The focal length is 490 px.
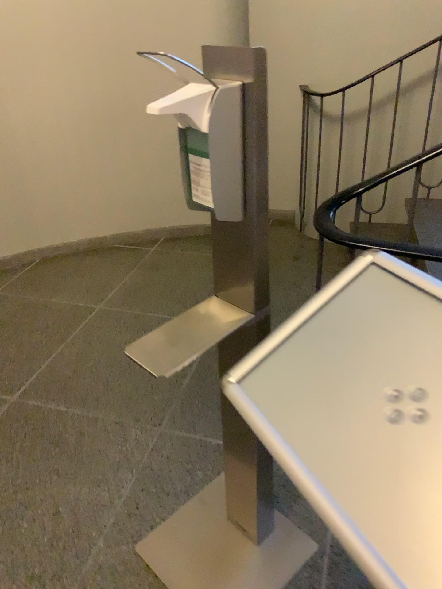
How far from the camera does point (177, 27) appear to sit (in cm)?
280

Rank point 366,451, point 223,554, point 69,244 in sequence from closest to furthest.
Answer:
point 366,451, point 223,554, point 69,244

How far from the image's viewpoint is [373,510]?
20.9 inches

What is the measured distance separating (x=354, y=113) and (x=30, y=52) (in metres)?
1.93

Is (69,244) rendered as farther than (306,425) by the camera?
Yes

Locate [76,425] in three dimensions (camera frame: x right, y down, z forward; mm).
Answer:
(-565, 540, 1917)

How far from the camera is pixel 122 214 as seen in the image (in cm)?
328

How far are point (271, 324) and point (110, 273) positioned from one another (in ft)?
4.83

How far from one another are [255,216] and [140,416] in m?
1.27

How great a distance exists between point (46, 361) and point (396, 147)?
2429mm

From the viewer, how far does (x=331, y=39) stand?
2.91 meters

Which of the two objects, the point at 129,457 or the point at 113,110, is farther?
the point at 113,110

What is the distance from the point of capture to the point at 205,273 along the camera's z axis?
116 inches

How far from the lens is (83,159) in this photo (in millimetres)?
3023

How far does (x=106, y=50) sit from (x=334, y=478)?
281 centimetres

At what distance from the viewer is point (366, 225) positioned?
3168 mm

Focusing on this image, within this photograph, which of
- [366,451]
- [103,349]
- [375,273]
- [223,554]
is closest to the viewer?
[366,451]

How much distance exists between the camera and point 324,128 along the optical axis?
3.18 metres

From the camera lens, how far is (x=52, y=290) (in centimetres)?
284

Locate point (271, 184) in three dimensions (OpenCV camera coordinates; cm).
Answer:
(38, -76, 356)

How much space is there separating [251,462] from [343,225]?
2.20 metres

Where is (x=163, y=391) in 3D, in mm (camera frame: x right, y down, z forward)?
(-239, 436, 2064)

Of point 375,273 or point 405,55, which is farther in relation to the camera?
point 405,55
